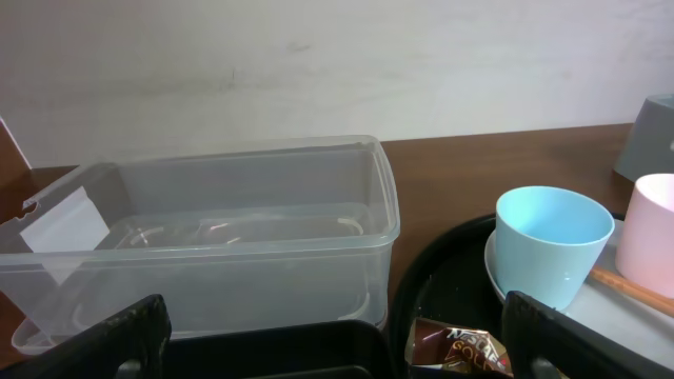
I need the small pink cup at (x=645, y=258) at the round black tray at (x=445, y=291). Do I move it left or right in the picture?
left
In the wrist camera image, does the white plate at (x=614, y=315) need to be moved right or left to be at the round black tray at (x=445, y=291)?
left
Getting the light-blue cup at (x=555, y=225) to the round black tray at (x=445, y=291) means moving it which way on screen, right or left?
left
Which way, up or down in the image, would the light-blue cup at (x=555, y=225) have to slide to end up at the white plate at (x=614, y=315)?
down
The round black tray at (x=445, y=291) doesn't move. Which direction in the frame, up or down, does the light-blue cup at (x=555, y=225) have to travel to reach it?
down
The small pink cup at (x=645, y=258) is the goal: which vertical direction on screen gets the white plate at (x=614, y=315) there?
up
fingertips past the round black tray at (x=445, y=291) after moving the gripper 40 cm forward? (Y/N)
Y
